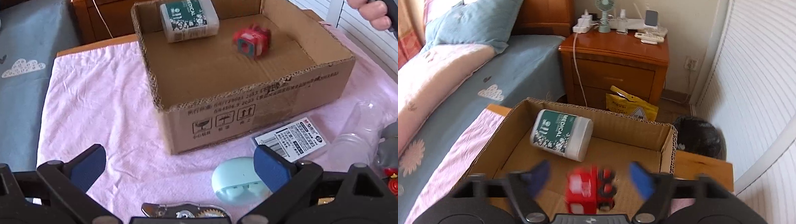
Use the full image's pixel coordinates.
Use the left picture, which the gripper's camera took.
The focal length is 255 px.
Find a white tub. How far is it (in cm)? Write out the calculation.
Position in the image: (189, 23)
Edge pixels: (162, 23), (217, 14)
Apparent span = √((217 - 162)² + (23 - 14)²) = 56 px
True span ≈ 8.8 cm
Distance = focal length · true span / apparent span = 255 · 8.8 / 56 = 40.1 cm
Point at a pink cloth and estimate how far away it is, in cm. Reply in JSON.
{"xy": [101, 97], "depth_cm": 34.5}
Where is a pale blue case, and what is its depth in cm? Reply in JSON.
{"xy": [238, 186], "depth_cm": 22.1}
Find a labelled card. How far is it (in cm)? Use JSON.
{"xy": [290, 140], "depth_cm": 26.4}
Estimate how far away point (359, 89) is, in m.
0.32
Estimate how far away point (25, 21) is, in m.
0.74
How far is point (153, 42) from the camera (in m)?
0.41
